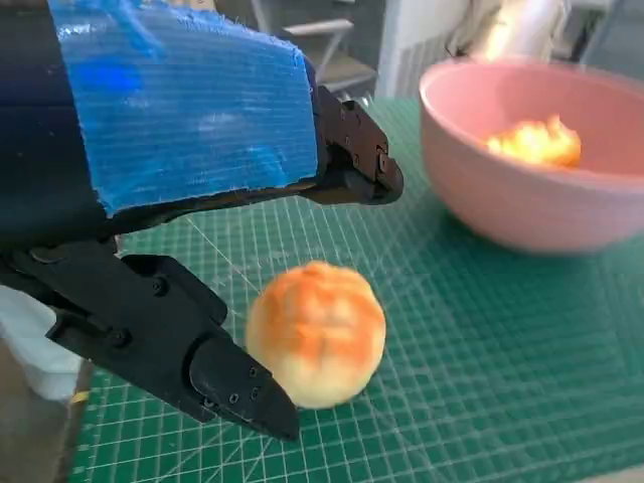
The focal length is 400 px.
If you measured from the camera, would the spot at pixel 128,384 or the spot at pixel 308,221 be closer?
1. the spot at pixel 128,384
2. the spot at pixel 308,221
1.
Is the spot at pixel 166,369 more distant from the camera than 10 centimetres?
1. No
2. Yes
1.
Measure the spot at pixel 432,325 to the spot at pixel 531,191, straight line.
1. 9.6 centimetres
2. 20.2 centimetres
3. 2.2 centimetres
4. 4.6 centimetres
1.
